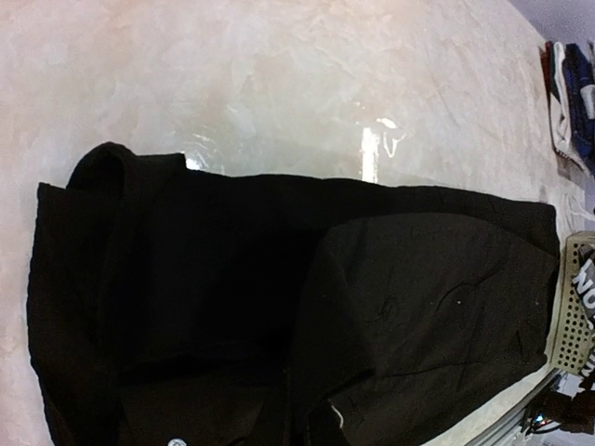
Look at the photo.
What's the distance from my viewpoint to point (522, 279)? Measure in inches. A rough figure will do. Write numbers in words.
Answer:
twelve inches
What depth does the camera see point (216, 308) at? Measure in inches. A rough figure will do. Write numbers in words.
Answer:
six inches
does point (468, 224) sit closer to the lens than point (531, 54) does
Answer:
yep
